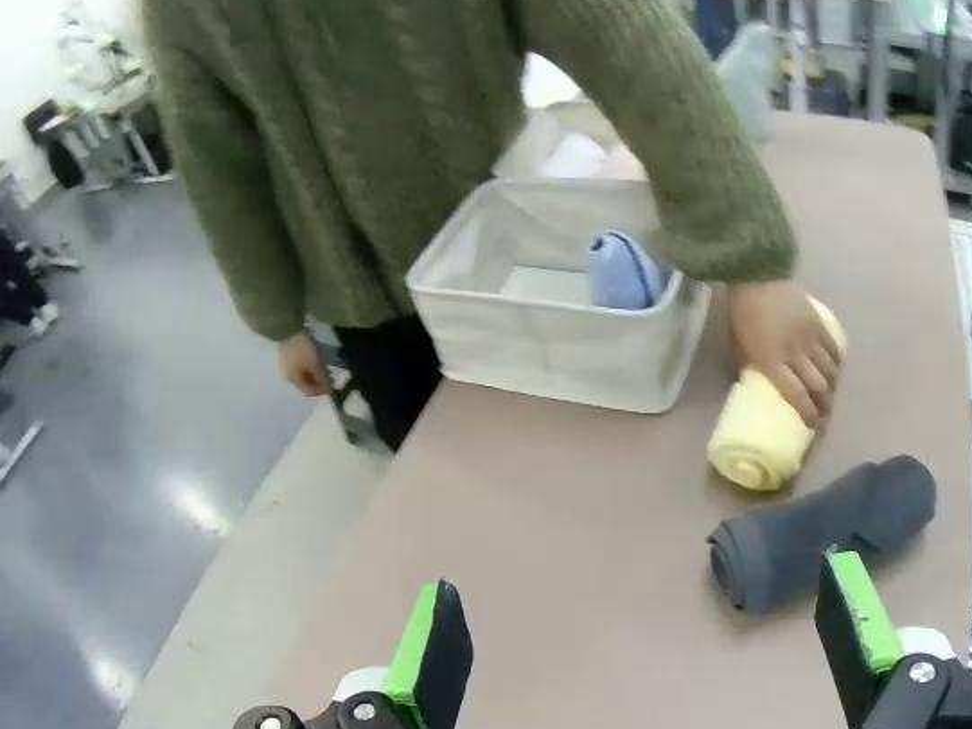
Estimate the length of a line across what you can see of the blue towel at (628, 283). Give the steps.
Real size ≈ 6.8 cm
Opposite edges: (628, 237), (628, 309)
Apparent size = 309 - 237 = 72 px
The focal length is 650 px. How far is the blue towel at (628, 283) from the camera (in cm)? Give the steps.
Distance from the camera = focal length · real size / apparent size = 650 · 6.8 / 72 = 61.4 cm
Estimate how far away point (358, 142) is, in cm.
65.1
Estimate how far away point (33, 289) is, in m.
2.750
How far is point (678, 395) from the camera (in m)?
0.685
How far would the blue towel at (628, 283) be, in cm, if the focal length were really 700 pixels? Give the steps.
Distance from the camera = focal length · real size / apparent size = 700 · 6.8 / 72 = 66.1 cm
